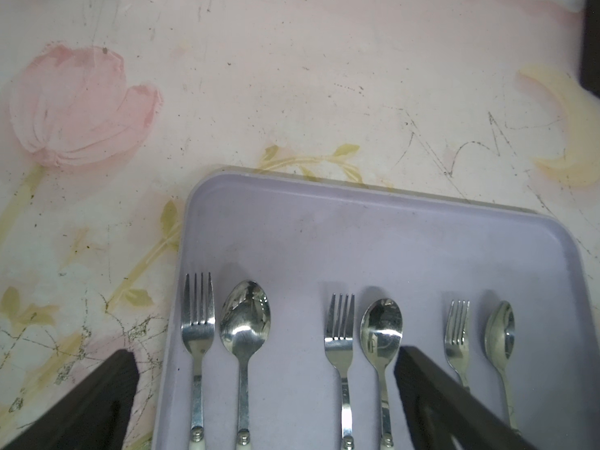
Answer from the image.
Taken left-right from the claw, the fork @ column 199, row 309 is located 50 millimeters to the left.
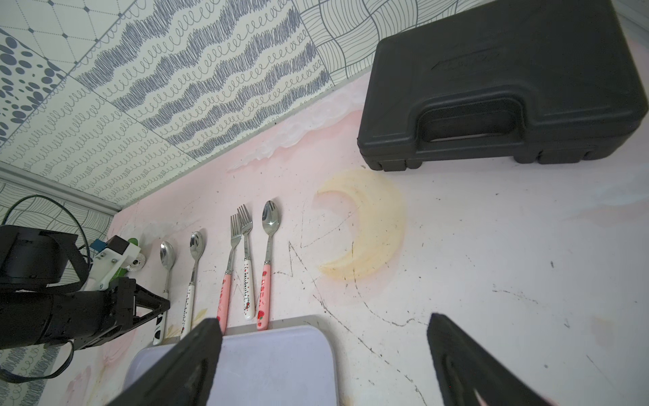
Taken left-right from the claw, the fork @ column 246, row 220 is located 139 millimeters to the left.
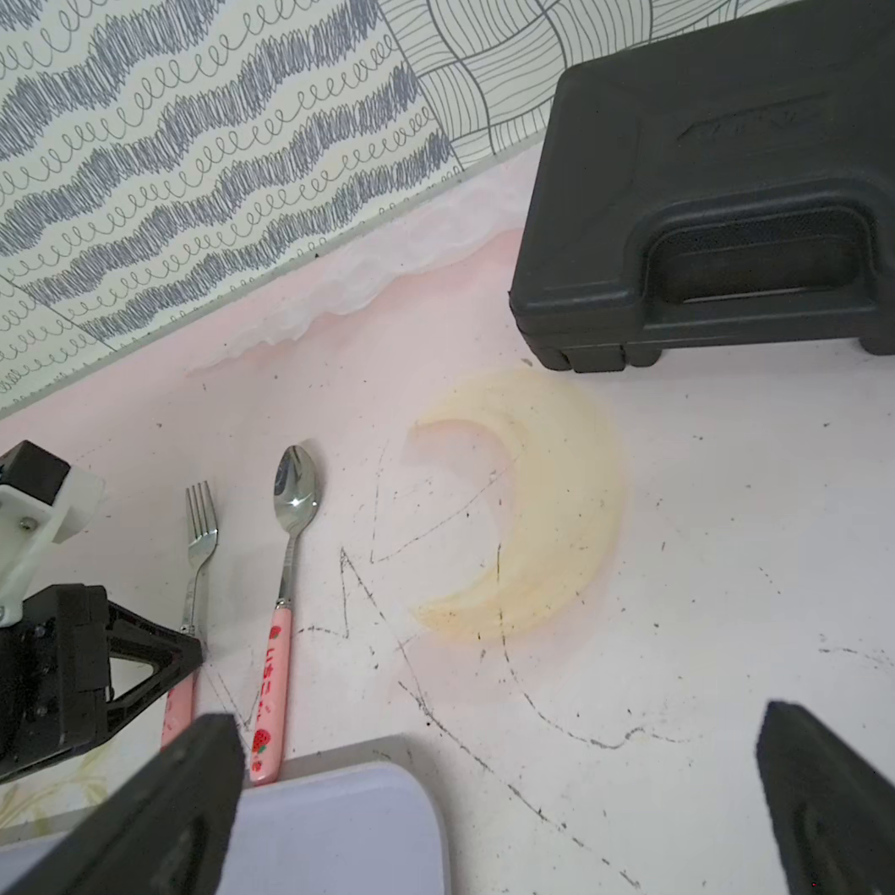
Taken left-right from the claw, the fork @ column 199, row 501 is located 217 millimeters to the left.
